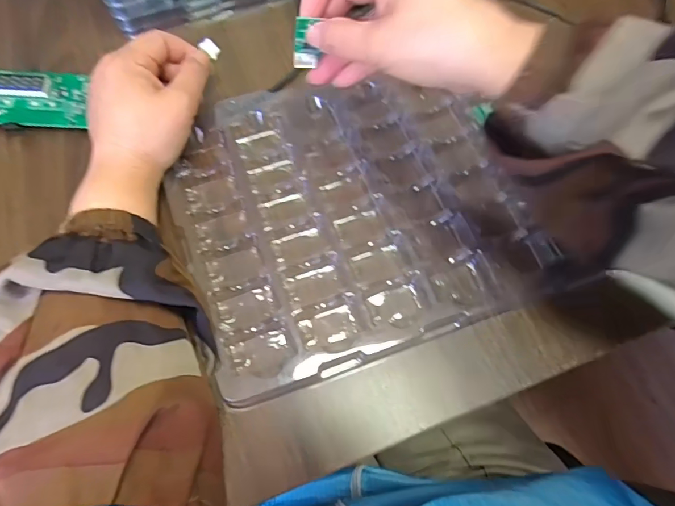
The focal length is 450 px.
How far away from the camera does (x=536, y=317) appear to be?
30.6 centimetres

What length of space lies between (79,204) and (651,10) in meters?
0.487

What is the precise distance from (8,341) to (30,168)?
136mm

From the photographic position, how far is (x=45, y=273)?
224 millimetres

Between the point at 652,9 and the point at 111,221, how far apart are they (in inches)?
18.72

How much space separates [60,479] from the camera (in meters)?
0.195

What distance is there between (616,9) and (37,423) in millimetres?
517

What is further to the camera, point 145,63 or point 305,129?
point 305,129

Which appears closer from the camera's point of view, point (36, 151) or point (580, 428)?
point (36, 151)

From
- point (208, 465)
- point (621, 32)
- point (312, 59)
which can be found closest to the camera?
point (621, 32)

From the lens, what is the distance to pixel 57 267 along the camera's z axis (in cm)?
22.7

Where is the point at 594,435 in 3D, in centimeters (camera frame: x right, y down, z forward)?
(52.5, 37.4, 93.0)

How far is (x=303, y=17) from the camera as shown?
26.4 cm

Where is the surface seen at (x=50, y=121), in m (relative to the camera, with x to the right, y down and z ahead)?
(-0.213, -0.098, 0.335)

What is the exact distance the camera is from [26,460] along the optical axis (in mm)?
194

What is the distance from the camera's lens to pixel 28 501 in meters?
0.189

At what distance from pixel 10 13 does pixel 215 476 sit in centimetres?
40.6

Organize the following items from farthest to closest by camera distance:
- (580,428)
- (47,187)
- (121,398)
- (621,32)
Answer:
1. (580,428)
2. (47,187)
3. (121,398)
4. (621,32)

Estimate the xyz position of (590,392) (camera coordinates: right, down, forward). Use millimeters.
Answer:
(512, 282, 921)

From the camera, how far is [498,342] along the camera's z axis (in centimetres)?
29.9

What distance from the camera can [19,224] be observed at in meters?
0.310

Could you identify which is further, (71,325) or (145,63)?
(145,63)

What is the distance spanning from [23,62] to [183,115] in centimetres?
17.8
